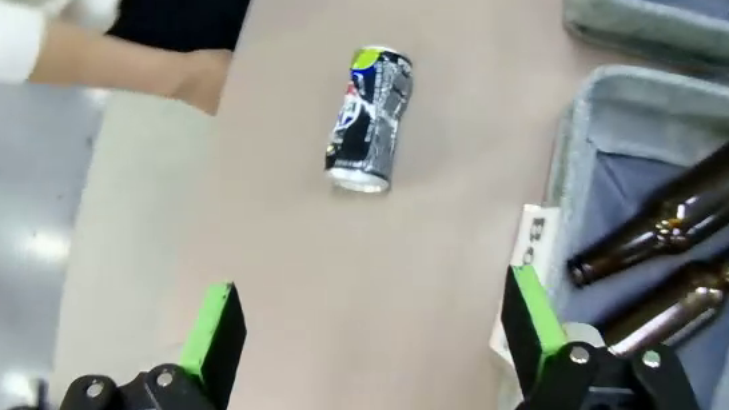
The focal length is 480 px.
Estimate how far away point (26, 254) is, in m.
1.763
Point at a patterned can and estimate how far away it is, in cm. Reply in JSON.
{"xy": [361, 151], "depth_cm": 36.1}
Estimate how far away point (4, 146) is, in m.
1.932
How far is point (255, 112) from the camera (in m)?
0.455
